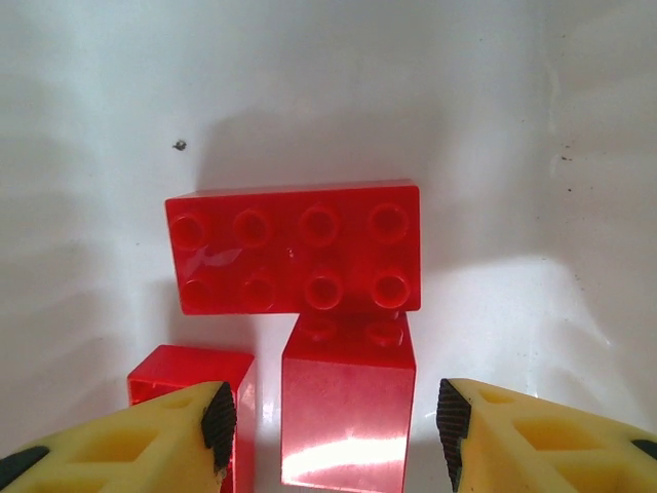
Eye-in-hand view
How far is the long red brick at x=295, y=247 from the fingertips, broken down into sideways, up-down and forward-back?
A) left 0.4 in, up 1.2 in and forward 0.7 in
B) left 0.4 in, down 1.2 in and forward 0.7 in
Answer: A
